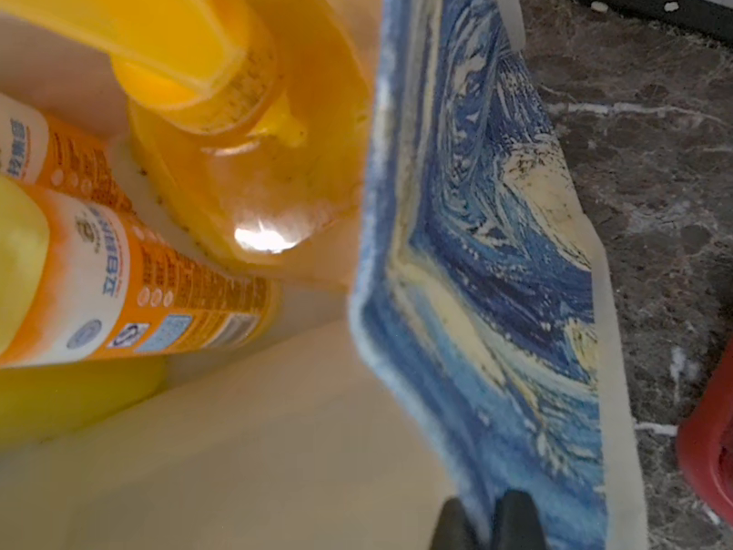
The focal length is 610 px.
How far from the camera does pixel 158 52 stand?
13.1 cm

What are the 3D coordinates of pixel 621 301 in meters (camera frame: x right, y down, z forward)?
(0.146, 0.015, 0.333)

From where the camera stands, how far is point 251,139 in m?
0.164

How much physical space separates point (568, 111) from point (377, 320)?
0.997 feet

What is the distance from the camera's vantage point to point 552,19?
13.83 inches

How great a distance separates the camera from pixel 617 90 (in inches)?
13.36

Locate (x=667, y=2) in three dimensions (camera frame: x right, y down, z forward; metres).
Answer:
(0.195, -0.164, 0.350)

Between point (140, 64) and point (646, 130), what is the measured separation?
29.5 cm

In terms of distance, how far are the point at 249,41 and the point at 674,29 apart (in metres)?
0.320

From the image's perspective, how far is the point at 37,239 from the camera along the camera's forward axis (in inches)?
7.58

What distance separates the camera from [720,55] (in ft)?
1.066

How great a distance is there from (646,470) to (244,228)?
0.259 m

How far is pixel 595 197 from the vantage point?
339mm

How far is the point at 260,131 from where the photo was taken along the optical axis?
163 millimetres

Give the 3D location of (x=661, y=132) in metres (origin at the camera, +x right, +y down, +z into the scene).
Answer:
(0.176, -0.078, 0.332)

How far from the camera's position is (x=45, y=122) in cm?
22.8
